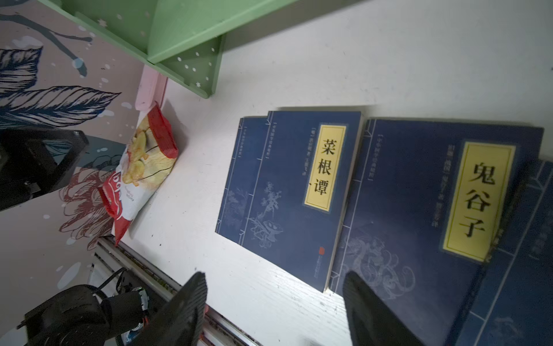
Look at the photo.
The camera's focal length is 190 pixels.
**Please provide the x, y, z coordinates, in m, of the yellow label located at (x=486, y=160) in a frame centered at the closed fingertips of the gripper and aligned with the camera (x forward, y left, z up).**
0.069, -0.179, 0.058

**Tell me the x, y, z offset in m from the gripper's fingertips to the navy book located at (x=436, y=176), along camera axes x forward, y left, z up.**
0.086, -0.150, 0.045

